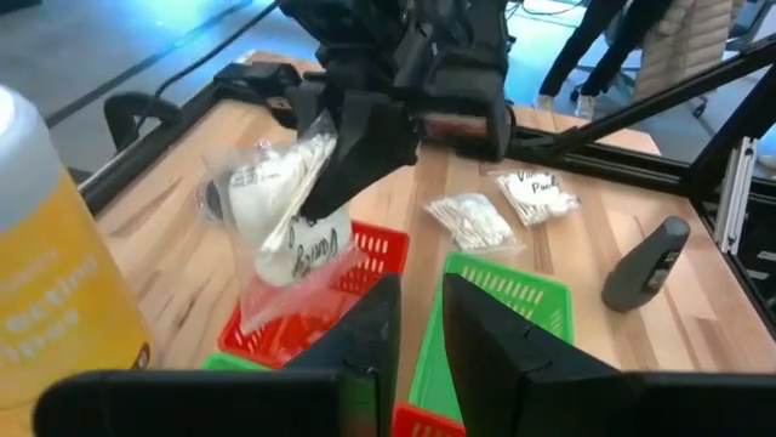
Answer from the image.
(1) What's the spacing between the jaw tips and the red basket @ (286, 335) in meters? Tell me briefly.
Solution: Estimated at 0.256 m.
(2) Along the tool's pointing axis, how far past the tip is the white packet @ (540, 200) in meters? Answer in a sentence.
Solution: The white packet @ (540, 200) is 0.367 m ahead.
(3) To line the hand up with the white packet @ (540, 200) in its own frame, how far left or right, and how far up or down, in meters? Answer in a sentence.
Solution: It's 0.173 m right and 0.085 m down.
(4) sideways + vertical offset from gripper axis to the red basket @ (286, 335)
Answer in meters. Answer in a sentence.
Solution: Go 0.099 m left and 0.149 m down.
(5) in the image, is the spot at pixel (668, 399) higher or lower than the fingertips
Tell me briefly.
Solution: The spot at pixel (668, 399) is lower in the image.
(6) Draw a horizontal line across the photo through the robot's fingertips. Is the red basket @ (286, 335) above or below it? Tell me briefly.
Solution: The red basket @ (286, 335) appears below the robot's fingertips in the photo.
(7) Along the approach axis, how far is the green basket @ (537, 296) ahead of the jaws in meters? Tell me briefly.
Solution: 0.218 m forward.
